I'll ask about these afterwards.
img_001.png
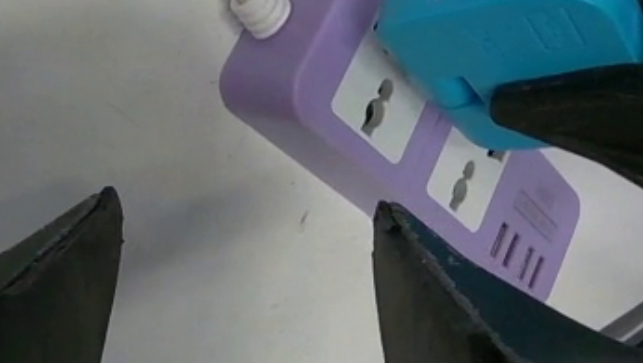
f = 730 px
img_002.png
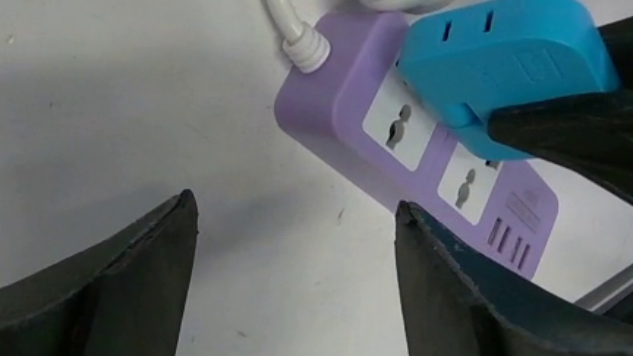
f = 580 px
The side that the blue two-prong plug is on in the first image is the right.
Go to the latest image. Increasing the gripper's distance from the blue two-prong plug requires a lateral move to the left.
